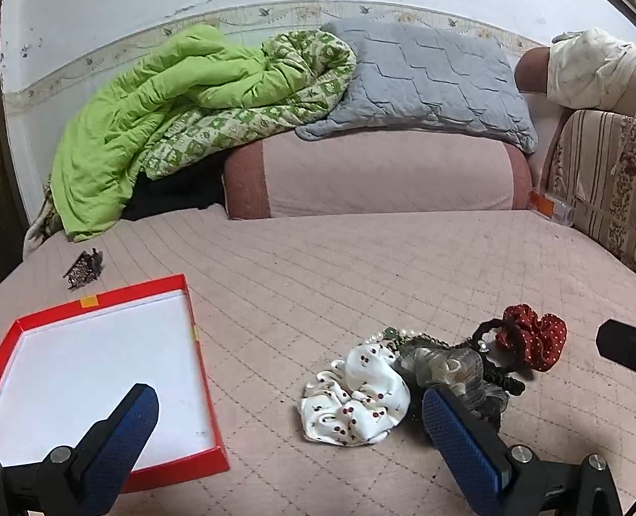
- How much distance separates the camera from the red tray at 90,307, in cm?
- About 32.2 centimetres
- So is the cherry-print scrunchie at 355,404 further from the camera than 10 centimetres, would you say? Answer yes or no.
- Yes
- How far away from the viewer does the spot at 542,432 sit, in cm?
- About 17.8 centimetres
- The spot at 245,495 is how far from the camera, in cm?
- About 15.4 centimetres
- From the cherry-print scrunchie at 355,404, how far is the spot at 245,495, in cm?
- About 9.5 centimetres
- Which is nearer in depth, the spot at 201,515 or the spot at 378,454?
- The spot at 201,515
